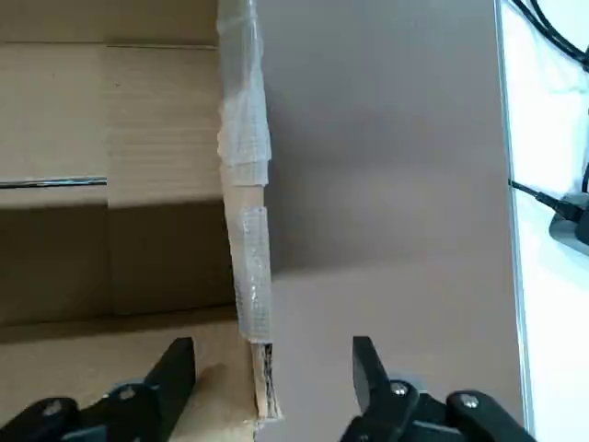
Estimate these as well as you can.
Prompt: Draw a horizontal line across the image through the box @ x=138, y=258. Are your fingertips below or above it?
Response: Below.

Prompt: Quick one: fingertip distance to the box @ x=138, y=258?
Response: 18.4 cm.

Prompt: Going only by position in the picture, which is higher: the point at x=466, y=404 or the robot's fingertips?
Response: The robot's fingertips.

